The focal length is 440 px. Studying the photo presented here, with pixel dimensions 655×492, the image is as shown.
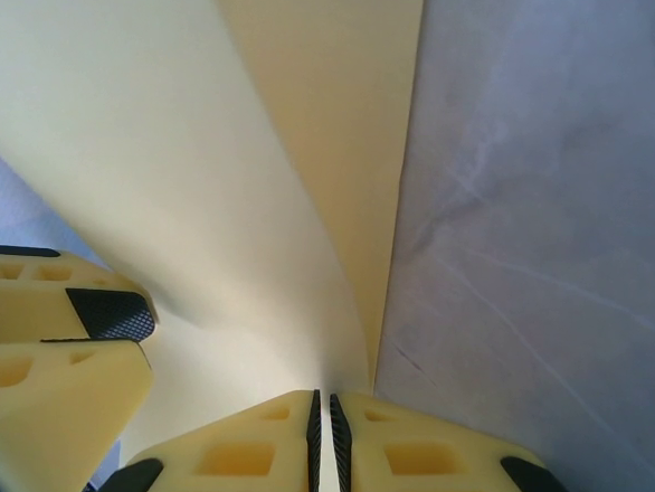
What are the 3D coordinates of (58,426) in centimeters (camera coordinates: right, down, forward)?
(-5.7, 3.9, 9.2)

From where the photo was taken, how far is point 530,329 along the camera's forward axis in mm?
57

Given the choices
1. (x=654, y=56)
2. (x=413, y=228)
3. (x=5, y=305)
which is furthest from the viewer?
(x=5, y=305)

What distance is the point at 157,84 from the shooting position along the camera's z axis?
0.268 ft

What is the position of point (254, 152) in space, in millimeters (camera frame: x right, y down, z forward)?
(-12, -16, 74)

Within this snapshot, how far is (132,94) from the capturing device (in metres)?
0.09

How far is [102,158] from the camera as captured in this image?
112mm

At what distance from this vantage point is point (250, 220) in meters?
0.08

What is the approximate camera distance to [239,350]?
0.361 feet

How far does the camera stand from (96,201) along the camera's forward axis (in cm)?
12.8

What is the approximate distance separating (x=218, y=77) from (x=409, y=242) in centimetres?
4.1

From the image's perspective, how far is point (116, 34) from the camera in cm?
8.2

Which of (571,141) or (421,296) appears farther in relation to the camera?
(421,296)

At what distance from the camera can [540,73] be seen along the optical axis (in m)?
0.04

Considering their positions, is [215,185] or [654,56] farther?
[215,185]

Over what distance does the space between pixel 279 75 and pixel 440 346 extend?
1.86 inches

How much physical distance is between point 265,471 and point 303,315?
0.03 metres

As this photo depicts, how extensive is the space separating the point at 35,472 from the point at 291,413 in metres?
0.06

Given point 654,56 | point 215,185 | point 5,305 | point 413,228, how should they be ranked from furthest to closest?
point 5,305 → point 215,185 → point 413,228 → point 654,56

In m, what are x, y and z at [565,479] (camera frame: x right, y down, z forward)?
(0.035, 0.034, 0.064)

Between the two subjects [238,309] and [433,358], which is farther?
[238,309]

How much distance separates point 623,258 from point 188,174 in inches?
2.96
